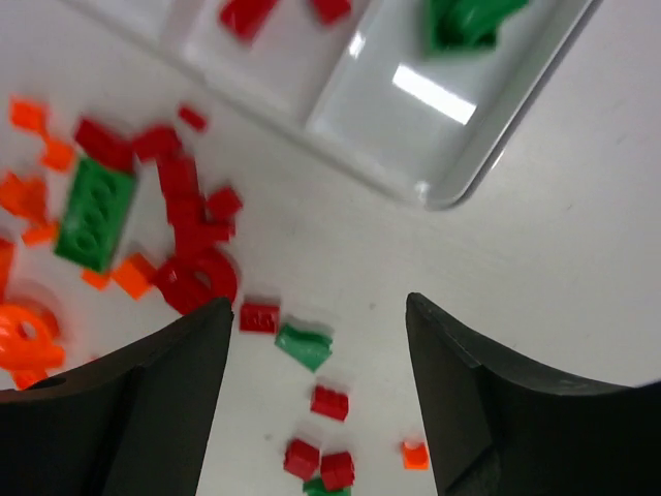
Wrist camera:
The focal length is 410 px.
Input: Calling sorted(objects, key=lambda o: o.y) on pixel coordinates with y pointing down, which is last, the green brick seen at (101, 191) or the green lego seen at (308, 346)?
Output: the green lego
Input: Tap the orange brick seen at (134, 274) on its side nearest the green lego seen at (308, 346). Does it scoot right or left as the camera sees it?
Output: left
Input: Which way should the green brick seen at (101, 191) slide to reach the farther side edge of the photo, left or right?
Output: right
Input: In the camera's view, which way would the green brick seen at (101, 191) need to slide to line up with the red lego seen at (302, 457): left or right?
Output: right
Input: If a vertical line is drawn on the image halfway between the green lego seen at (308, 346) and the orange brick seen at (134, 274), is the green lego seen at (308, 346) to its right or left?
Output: right
